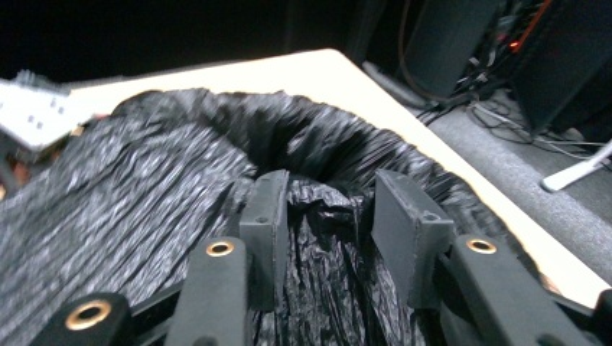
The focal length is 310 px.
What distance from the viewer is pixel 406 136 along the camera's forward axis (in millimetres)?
506

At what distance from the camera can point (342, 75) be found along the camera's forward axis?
0.607m

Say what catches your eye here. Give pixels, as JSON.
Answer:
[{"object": "bag", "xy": [143, 179]}]

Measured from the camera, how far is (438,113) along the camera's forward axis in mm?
1669

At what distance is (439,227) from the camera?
72 millimetres

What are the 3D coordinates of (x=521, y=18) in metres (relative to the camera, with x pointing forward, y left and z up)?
(1.614, -1.121, 0.804)

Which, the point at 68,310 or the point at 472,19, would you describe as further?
the point at 472,19

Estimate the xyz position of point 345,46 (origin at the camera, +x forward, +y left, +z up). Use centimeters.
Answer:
(160.7, -20.7, 64.8)

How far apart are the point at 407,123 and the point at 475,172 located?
0.432ft

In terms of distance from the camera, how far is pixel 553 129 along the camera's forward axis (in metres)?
1.706

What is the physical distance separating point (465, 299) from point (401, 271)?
2.2 centimetres

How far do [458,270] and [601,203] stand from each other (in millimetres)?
1861

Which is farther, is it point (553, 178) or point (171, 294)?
point (553, 178)

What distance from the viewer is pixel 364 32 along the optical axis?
153.1cm

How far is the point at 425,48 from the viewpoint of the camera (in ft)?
5.013

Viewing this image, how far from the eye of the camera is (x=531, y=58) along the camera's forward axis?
1.664m

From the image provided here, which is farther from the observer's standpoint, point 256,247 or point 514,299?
point 256,247

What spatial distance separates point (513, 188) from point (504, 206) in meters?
1.168
